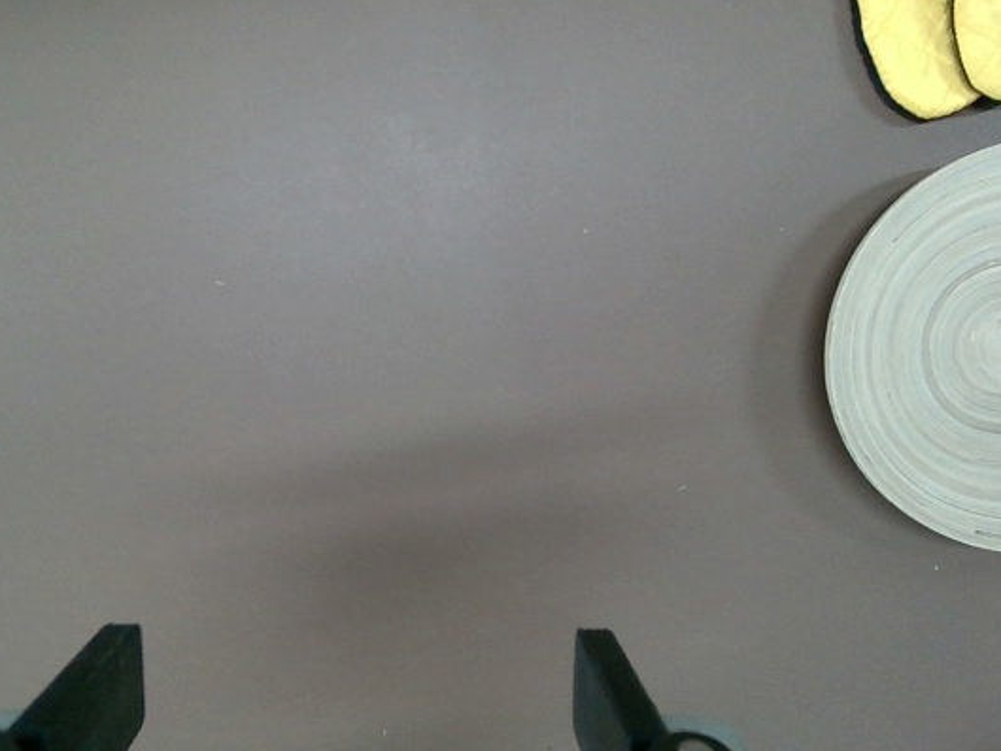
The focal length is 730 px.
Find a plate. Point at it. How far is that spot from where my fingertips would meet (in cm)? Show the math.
Where the fingertips would meet: at (362, 643), depth ≈ 16.4 cm
Plate: at (916, 331), depth ≈ 53.1 cm
Forward = object depth - fingertip depth = 53.1 - 16.4 = 36.7 cm
Right of the fingertips ≈ 38.3 cm
Down from the fingertips ≈ -8.8 cm
Total distance = √(forward² + right² + down²) = √(36.7² + 38.3² + (-8.8)²) = 53.8 cm
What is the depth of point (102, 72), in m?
0.546
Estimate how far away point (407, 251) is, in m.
0.555
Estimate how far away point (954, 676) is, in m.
0.579
